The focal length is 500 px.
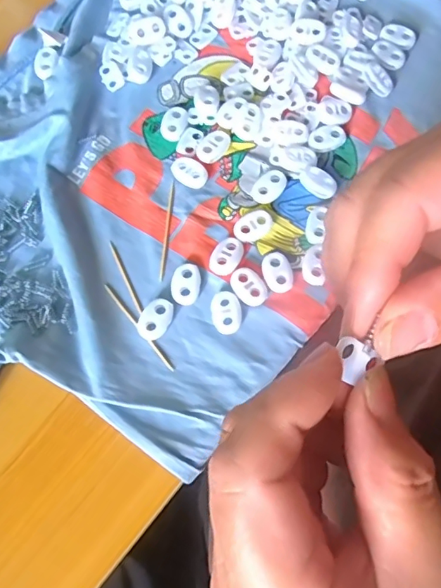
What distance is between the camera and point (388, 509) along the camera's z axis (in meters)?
0.129

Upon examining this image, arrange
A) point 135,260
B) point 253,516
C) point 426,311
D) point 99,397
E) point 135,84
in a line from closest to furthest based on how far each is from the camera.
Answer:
1. point 253,516
2. point 426,311
3. point 99,397
4. point 135,260
5. point 135,84

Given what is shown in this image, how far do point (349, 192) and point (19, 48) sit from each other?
28.1 centimetres

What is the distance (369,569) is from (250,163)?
222 millimetres

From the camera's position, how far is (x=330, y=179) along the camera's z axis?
0.279 metres

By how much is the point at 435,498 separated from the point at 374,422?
2.5 centimetres

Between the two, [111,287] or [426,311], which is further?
[111,287]

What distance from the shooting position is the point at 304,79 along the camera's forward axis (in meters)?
0.301

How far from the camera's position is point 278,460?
0.388 feet

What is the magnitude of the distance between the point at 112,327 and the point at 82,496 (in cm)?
8.2

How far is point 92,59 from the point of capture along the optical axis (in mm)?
322

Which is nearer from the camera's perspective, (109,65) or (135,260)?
(135,260)

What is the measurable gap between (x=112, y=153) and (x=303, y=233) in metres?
0.124

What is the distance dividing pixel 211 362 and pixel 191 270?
5.0 centimetres

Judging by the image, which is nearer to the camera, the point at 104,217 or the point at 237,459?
the point at 237,459

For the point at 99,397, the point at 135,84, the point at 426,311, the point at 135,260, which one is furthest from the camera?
the point at 135,84

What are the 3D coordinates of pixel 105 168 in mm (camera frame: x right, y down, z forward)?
(-68, -74, 299)

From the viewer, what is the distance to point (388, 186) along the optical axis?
13.6cm

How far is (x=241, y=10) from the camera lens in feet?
1.066

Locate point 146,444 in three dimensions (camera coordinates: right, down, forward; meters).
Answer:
(-0.035, 0.073, 0.246)

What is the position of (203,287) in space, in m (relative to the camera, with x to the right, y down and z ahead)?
(-0.009, -0.004, 0.273)

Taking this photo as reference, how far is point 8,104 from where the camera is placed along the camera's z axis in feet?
1.053

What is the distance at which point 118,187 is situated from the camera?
295 millimetres
